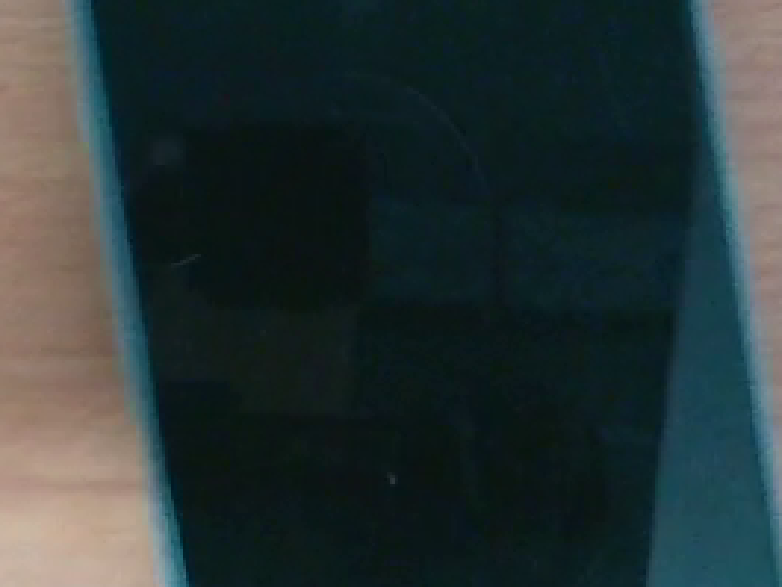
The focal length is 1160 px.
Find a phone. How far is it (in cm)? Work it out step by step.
Location: (405, 134)
Edge pixels: (143, 427), (747, 336)
Span in the image = sqrt((747 - 143)^2 + (427 - 336)^2) = 611 px
True span: about 7.3 cm
Distance from the camera = focal length * true span / span in the image = 1160 * 7.3 / 611 = 13.9 cm
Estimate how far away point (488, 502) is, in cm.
13.7
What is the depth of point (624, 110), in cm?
13.9
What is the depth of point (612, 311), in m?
0.14
